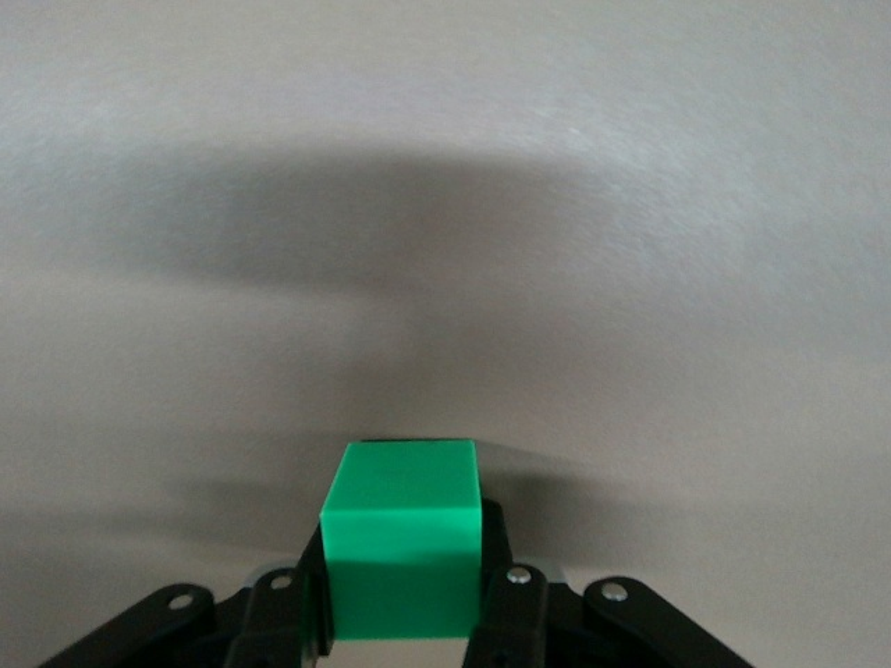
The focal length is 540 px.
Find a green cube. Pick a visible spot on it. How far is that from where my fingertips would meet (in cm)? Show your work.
Where the fingertips would meet: pixel (413, 532), depth: about 16.4 cm
Green cube: pixel (404, 507), depth: about 11.7 cm
Forward = object depth - fingertip depth = 11.7 - 16.4 = -4.7 cm
Right of the fingertips: about 0.1 cm
Down from the fingertips: about -2.3 cm
Straight-line distance = sqrt(forward^2 + right^2 + down^2) = sqrt((-4.7)^2 + 0.1^2 + (-2.3)^2) = 5.2 cm
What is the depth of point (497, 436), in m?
0.147
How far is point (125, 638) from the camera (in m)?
0.097
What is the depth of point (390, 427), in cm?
14.9
